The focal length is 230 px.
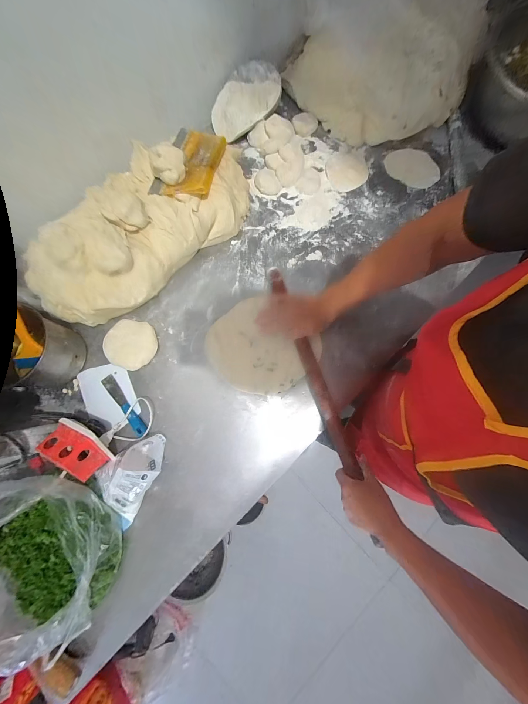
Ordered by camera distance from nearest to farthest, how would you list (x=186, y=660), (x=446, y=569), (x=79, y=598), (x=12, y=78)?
1. (x=446, y=569)
2. (x=79, y=598)
3. (x=12, y=78)
4. (x=186, y=660)

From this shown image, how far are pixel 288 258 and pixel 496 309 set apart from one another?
0.426 m

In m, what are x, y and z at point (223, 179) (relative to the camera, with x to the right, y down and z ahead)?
(-0.090, -0.382, 0.514)

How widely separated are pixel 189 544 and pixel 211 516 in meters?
0.058

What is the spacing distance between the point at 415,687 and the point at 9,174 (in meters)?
2.058

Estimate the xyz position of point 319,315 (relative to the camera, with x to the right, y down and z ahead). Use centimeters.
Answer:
(11.4, -7.4, 47.6)

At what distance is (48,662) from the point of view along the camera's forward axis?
1.096 feet

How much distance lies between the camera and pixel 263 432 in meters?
0.466

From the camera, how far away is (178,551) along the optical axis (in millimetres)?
422

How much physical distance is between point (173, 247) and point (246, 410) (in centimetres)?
37.2

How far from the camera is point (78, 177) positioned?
53.5 centimetres

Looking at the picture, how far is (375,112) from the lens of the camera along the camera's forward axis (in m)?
0.547

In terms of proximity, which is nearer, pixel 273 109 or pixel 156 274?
pixel 156 274

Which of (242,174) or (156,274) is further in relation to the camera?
(242,174)

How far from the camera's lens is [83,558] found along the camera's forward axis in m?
0.352

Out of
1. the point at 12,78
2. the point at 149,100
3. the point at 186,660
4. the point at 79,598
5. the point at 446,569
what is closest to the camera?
the point at 446,569

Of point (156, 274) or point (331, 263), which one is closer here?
point (156, 274)

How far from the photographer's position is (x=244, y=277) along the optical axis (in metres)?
0.542

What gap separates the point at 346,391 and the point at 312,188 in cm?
50.9

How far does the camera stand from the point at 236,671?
907 millimetres

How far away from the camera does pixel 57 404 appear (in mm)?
484

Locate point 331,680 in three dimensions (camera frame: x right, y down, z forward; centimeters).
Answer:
(27.5, 134.8, 95.3)

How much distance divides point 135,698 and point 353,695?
84.8cm
